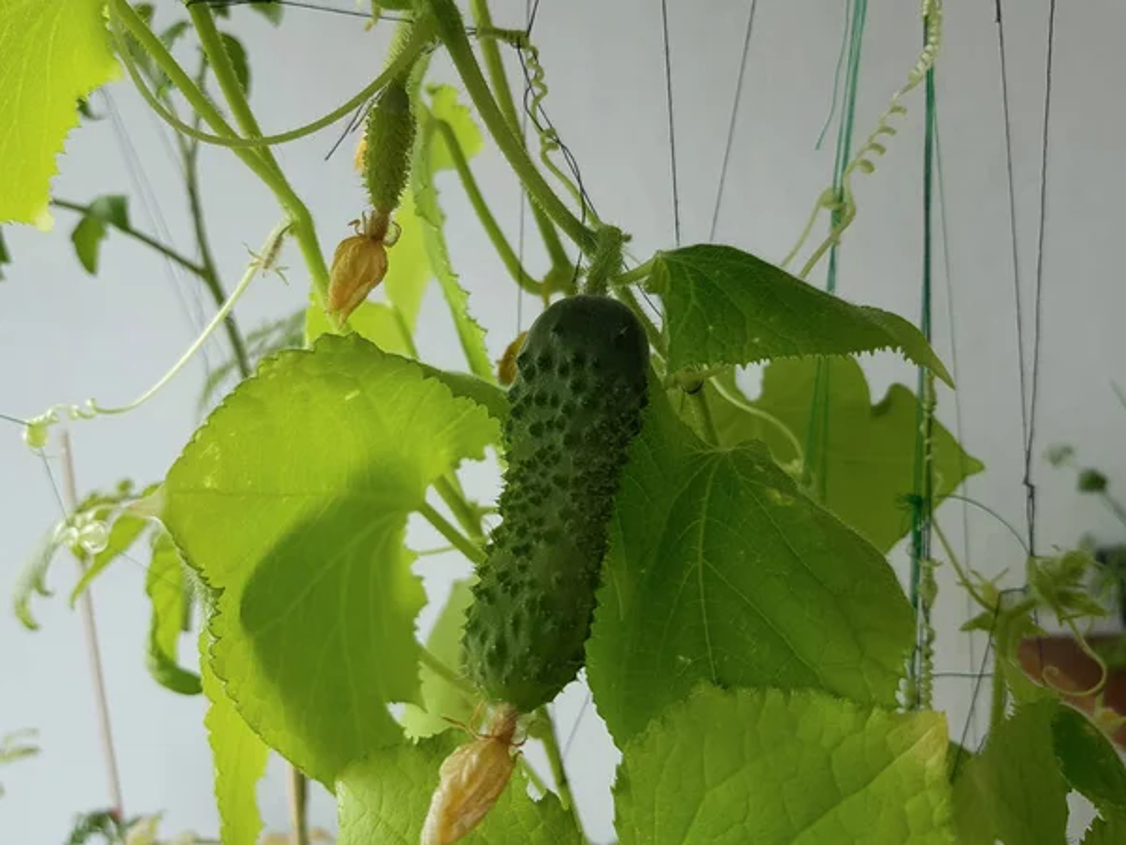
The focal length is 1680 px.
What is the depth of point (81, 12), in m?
0.453
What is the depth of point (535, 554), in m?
0.385
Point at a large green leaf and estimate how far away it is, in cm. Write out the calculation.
Location: (318, 537)
Endpoints: (295, 763), (336, 338)
Span in the image = √((336 - 295)² + (763 - 338)²) = 427 px
Physical span ≈ 11.0 cm
Depth = focal length · physical span / span in the image = 1680 · 11.0 / 427 = 43.3 cm
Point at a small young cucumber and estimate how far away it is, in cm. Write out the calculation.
Location: (558, 496)
Endpoints: (513, 703), (599, 297)
Span in the image = √((599 - 513)² + (703 - 297)²) = 415 px
Physical span ≈ 9.6 cm
Depth = focal length · physical span / span in the image = 1680 · 9.6 / 415 = 38.9 cm
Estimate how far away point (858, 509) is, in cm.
58.0
